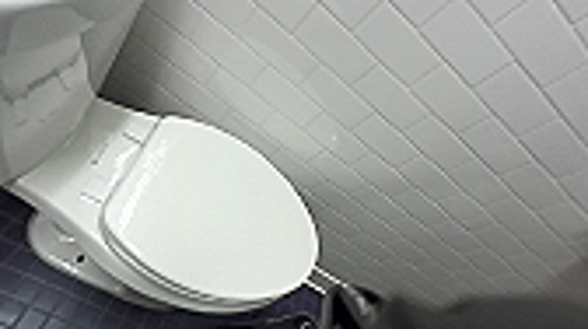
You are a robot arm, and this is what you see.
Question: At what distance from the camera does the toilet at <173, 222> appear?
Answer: 557 millimeters.

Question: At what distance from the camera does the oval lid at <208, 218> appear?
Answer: 602 millimeters.

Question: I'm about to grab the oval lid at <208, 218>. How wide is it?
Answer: 408 millimeters.

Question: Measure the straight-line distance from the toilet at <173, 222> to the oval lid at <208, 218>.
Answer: 68 millimeters.

